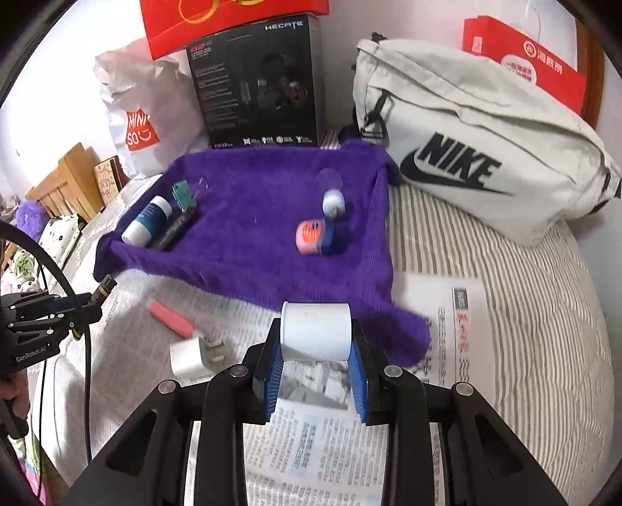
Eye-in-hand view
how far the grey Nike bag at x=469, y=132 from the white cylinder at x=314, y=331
It's about 24.9 cm.
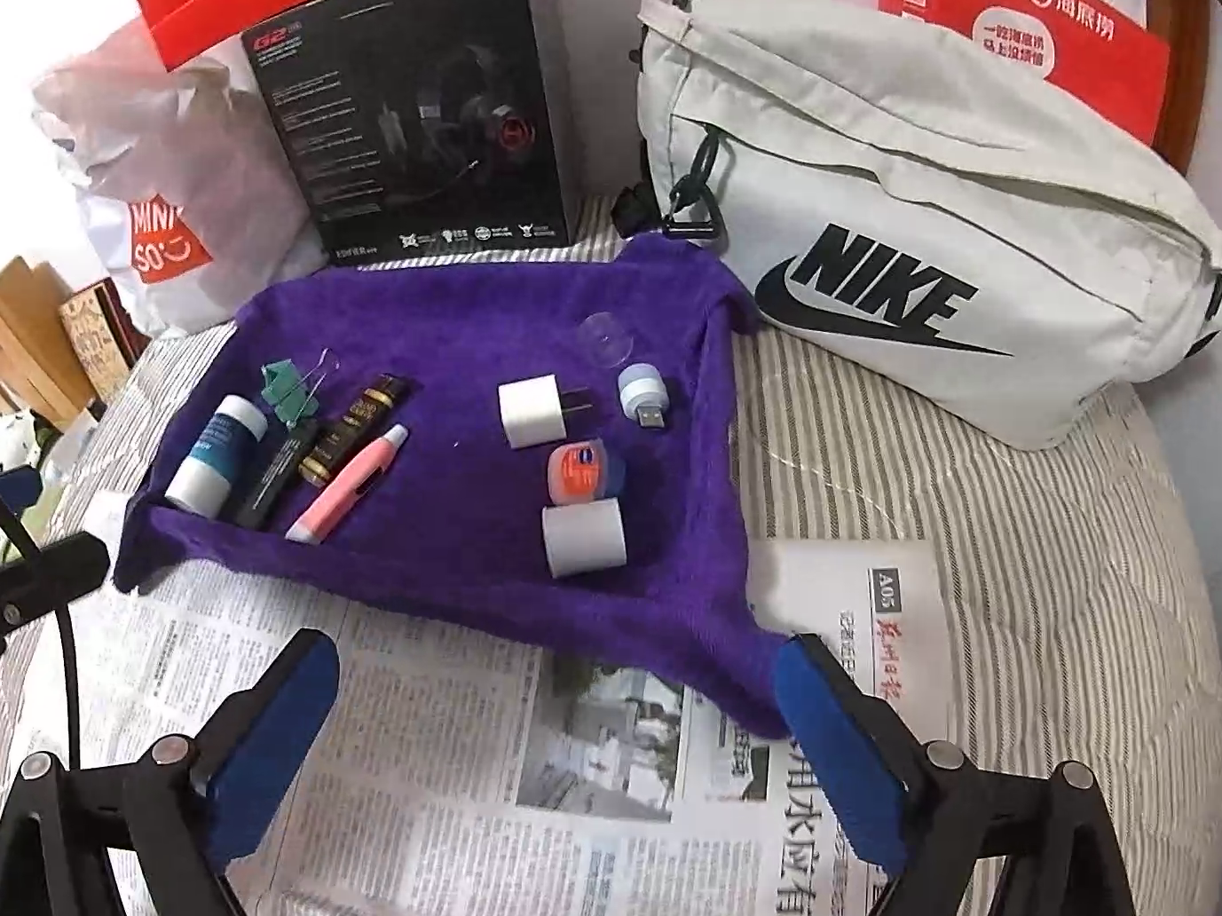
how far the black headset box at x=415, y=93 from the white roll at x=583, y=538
It's about 31.3 cm.
